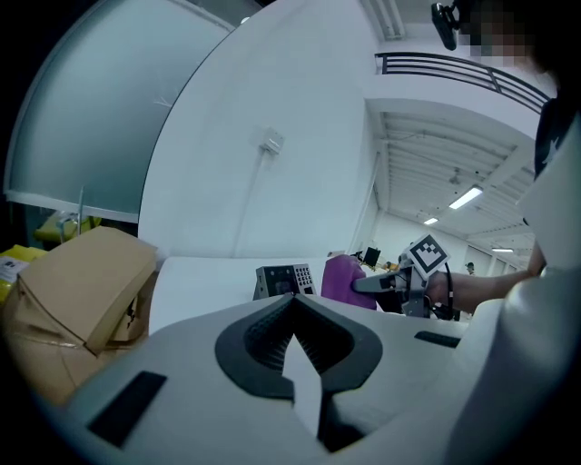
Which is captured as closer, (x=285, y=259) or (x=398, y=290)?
(x=398, y=290)

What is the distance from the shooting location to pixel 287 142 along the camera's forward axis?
576mm

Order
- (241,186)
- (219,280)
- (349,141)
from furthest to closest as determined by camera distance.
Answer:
(349,141)
(241,186)
(219,280)

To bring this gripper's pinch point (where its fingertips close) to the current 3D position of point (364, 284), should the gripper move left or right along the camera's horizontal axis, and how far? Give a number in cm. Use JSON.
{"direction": "right", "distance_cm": 14.0}

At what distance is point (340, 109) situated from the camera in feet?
2.606

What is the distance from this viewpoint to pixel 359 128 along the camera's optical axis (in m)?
1.122

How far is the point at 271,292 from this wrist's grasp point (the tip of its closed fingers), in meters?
0.185

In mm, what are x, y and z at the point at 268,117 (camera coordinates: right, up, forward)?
(-93, 463, 461)

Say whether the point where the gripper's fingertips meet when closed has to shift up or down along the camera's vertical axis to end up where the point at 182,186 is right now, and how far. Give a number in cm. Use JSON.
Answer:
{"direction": "up", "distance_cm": 18.6}

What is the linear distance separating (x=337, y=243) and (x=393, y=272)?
1.400 m

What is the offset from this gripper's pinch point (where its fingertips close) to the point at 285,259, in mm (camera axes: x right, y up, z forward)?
(-37, -95, 592)

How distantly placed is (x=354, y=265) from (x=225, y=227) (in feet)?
1.495

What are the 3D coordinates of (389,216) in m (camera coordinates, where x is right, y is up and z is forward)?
(3.575, 0.515, 4.323)

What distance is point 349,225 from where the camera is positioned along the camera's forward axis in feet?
5.824

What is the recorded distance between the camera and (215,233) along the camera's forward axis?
47.4cm

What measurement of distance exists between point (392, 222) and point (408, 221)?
567 mm

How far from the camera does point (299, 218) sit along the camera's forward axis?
829 mm

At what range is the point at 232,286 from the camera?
1.145 ft

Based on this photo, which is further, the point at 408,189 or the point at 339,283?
the point at 408,189

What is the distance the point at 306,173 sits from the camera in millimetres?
750

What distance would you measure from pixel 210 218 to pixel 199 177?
0.144 m

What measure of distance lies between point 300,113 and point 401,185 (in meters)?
3.980

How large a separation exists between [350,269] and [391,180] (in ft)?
13.534

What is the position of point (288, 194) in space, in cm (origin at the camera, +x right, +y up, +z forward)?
(-1.5, 18.6, 69.3)

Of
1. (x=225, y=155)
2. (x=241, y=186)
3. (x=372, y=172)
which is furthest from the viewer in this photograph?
(x=372, y=172)

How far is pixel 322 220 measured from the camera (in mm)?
1086

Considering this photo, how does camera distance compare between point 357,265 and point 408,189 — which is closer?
point 357,265
